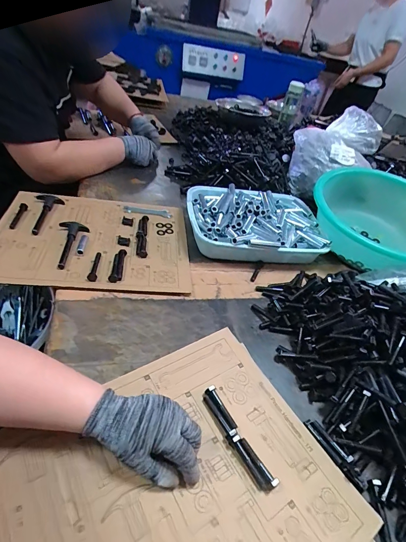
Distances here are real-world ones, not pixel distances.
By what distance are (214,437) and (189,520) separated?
0.09 metres

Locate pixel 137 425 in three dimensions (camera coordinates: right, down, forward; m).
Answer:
(-0.069, 0.164, 0.328)

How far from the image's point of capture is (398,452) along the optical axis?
1.368 feet

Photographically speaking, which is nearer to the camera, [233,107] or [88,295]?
[88,295]

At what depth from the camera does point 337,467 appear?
1.276ft

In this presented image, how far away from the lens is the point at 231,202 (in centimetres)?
72.3

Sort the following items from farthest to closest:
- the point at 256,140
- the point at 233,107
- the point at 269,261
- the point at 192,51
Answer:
the point at 192,51 > the point at 233,107 > the point at 256,140 > the point at 269,261

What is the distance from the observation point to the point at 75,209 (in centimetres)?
72.4

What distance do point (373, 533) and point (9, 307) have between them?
2.443 feet

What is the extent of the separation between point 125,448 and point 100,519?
0.225 ft

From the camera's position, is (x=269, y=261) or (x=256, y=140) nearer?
(x=269, y=261)

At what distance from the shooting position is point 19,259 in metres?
0.58

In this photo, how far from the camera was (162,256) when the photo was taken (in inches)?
25.31

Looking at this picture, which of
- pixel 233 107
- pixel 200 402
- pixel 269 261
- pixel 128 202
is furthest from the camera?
pixel 233 107

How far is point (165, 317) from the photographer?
0.53 metres

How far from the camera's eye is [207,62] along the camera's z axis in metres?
2.23

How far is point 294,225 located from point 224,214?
0.532 ft

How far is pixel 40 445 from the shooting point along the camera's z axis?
347 mm

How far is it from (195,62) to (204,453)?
2653mm

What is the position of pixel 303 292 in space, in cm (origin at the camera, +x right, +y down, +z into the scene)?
(18.9, 4.1, 58.1)

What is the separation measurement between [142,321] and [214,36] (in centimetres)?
223.7

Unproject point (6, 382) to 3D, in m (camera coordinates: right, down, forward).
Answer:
(-0.198, 0.113, 0.312)

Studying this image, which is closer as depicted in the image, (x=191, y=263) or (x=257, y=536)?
(x=257, y=536)
